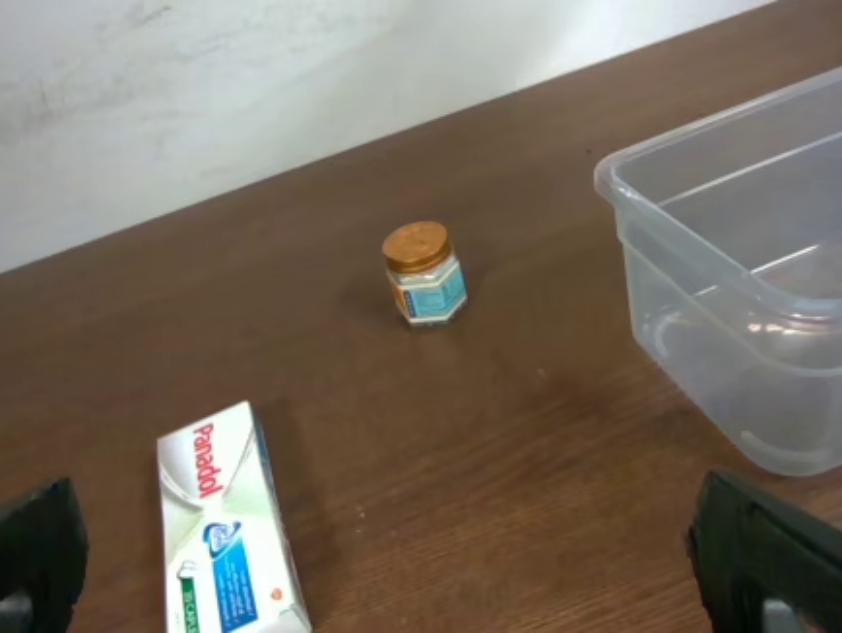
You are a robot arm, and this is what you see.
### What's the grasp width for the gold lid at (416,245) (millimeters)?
37 mm or so.

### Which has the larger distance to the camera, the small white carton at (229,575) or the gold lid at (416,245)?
The gold lid lies farther out.

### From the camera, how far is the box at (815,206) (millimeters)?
Roughly 328 mm from the viewpoint.

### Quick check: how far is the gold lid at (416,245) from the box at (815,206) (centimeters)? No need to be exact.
Estimated: 21 cm.

